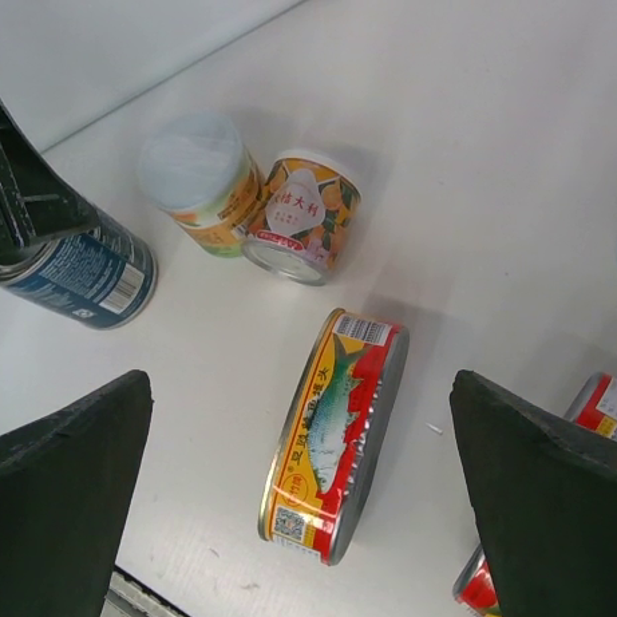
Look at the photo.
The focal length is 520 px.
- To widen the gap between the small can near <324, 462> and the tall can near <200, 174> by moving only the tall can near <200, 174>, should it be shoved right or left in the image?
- left
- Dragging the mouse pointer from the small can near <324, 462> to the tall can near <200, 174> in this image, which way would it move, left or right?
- left
